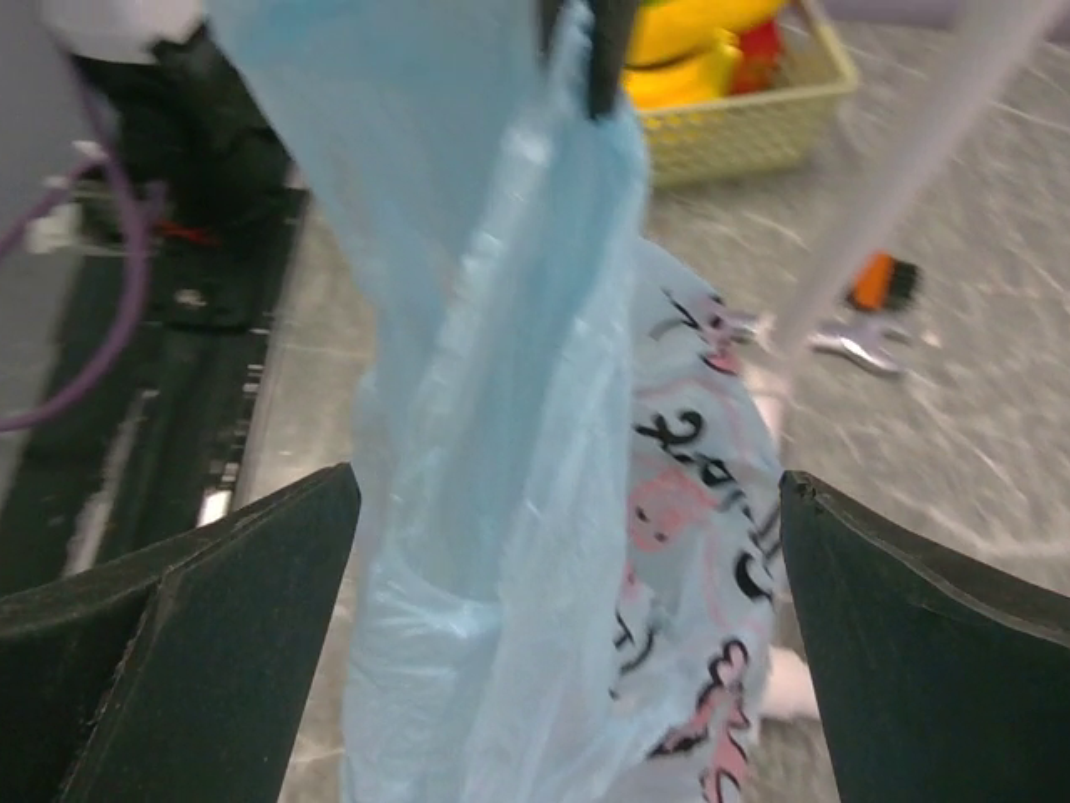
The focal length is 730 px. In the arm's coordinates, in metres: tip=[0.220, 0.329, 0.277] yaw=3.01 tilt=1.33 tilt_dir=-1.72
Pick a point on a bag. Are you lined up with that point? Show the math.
Bag: pixel (559, 430)
Where the gripper would land if lowered straight down: (562, 489)
Offset right in the picture ≈ -0.002 m
Offset up in the picture ≈ 0.005 m
Picture right, in the arm's axes = (cos(yaw), sin(yaw)) = (cos(3.01), sin(3.01)) = (-0.991, 0.131)
Picture up, in the arm's axes = (-sin(yaw), cos(yaw)) = (-0.131, -0.991)
Move = offset right × picture right + offset up × picture up = -0.002 × (-0.991, 0.131) + 0.005 × (-0.131, -0.991) = (0.001, -0.005) m
Target = tip + move = (0.220, 0.329) + (0.001, -0.005) = (0.221, 0.324) m
Length of the move = √(0.001² + (-0.005)²) = 0.005 m
Lined up (within 0.02 m)? 0.005 < 0.02, so yes
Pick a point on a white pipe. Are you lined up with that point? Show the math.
White pipe: pixel (908, 171)
Where the gripper would land if lowered straight down: (562, 489)
Offset right in the picture ≈ 0.142 m
Offset up in the picture ≈ 0.164 m
Picture right, in the arm's axes = (cos(yaw), sin(yaw)) = (cos(3.01), sin(3.01)) = (-0.991, 0.131)
Picture up, in the arm's axes = (-sin(yaw), cos(yaw)) = (-0.131, -0.991)
Move = offset right × picture right + offset up × picture up = 0.142 × (-0.991, 0.131) + 0.164 × (-0.131, -0.991) = (-0.162, -0.144) m
Target = tip + move = (0.220, 0.329) + (-0.162, -0.144) = (0.058, 0.185) m
Length of the move = √((-0.162)² + (-0.144)²) = 0.217 m
Lined up (within 0.02 m)? 0.217 ≥ 0.02, so no
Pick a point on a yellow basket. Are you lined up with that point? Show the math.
Yellow basket: pixel (741, 134)
Where the gripper would land if lowered straight down: (562, 489)
Offset right in the picture ≈ 0.130 m
Offset up in the picture ≈ 0.336 m
Picture right, in the arm's axes = (cos(yaw), sin(yaw)) = (cos(3.01), sin(3.01)) = (-0.991, 0.131)
Picture up, in the arm's axes = (-sin(yaw), cos(yaw)) = (-0.131, -0.991)
Move = offset right × picture right + offset up × picture up = 0.130 × (-0.991, 0.131) + 0.336 × (-0.131, -0.991) = (-0.173, -0.316) m
Target = tip + move = (0.220, 0.329) + (-0.173, -0.316) = (0.047, 0.013) m
Length of the move = √((-0.173)² + (-0.316)²) = 0.360 m
Lined up (within 0.02 m)? 0.360 ≥ 0.02, so no
